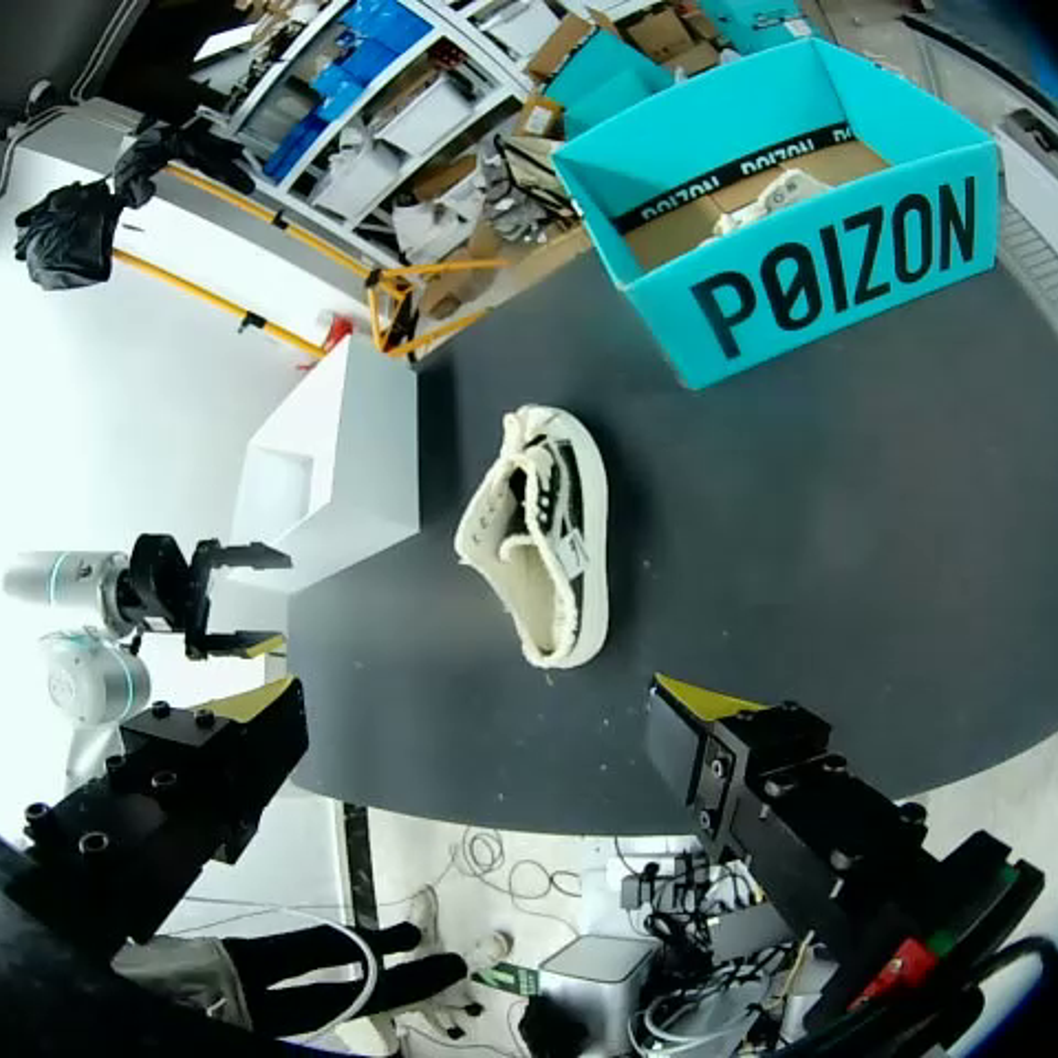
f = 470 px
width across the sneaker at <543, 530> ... 14.0cm
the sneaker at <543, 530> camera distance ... 37.9cm
